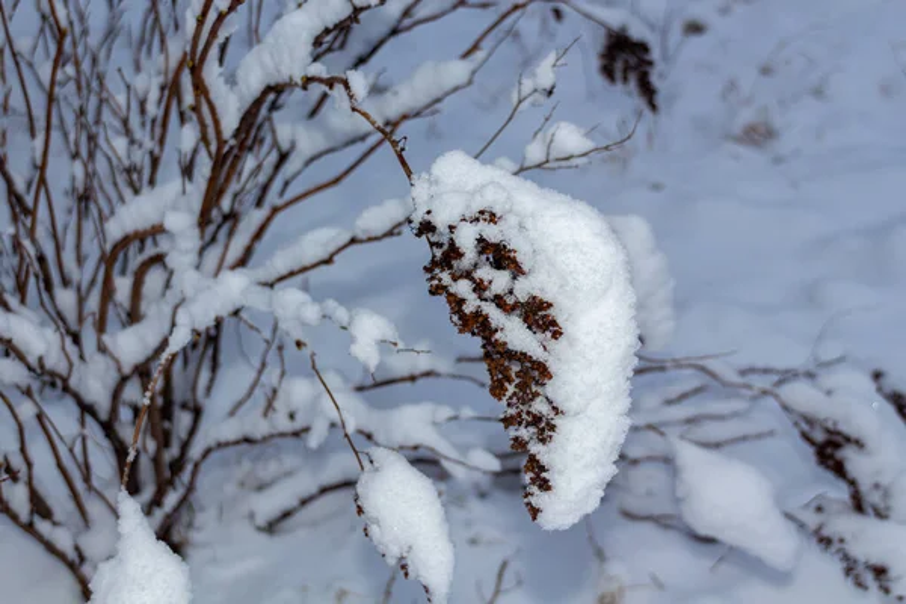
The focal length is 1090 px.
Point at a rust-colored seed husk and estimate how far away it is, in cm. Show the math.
Pixel: (497, 352)
Edges: (431, 213), (539, 512)
Span in the image = √((539 - 431)² + (512 - 213)²) = 318 px
Actual span ≈ 14.0 cm
Distance from the camera = focal length × actual span / span in the image = 1090 × 14.0 / 318 = 48.0 cm
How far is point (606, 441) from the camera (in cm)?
49.3
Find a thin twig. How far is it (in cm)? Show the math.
Pixel: (338, 412)
Edges: (311, 354), (364, 470)
Span in the image = √((364 - 311)² + (470 - 354)²) = 128 px
Actual span ≈ 6.4 cm
Distance from the camera = focal length × actual span / span in the image = 1090 × 6.4 / 128 = 54.5 cm
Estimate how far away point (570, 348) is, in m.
0.470
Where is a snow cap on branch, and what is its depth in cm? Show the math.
Pixel: (536, 322)
Edges: (461, 153), (600, 500)
Span in the image = √((600 - 461)² + (500 - 153)²) = 374 px
Actual span ≈ 16.3 cm
Distance from the camera = focal length × actual span / span in the image = 1090 × 16.3 / 374 = 47.5 cm
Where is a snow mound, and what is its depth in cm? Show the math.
Pixel: (733, 505)
Edges: (674, 449), (795, 560)
Span in the image = √((795 - 674)² + (560 - 449)²) = 164 px
Actual span ≈ 11.2 cm
Distance from the camera = focal length × actual span / span in the image = 1090 × 11.2 / 164 = 74.4 cm
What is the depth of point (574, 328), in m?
0.469
